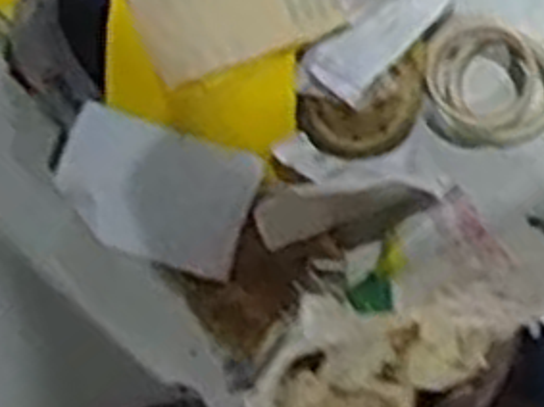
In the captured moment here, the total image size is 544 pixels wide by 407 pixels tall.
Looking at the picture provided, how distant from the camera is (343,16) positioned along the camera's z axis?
1.076m

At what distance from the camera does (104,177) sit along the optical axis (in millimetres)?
1087

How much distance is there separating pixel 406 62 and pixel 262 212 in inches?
6.99

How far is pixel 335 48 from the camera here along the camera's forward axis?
1068 millimetres

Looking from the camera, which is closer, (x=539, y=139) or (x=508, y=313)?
(x=508, y=313)

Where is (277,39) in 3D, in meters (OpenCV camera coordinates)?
(0.005, -0.138, 1.080)

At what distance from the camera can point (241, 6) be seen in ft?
3.576

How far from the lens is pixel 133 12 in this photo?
110.6 centimetres

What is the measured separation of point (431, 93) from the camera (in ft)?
3.530

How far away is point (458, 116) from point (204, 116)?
0.214 meters

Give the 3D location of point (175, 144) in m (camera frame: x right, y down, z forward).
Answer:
(-0.080, -0.049, 1.086)

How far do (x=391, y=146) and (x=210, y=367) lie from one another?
0.241 m

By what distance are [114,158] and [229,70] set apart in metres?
0.121

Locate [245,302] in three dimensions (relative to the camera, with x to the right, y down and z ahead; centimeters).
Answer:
(-2.2, 8.1, 106.0)

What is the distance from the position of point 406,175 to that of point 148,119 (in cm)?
22.0

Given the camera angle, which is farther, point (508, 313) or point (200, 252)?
point (200, 252)

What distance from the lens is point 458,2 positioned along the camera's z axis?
1.097 meters

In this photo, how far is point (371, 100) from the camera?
1053 millimetres

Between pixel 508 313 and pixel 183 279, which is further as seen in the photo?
pixel 183 279

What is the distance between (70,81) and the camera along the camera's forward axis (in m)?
1.107

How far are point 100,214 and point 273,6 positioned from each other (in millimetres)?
225
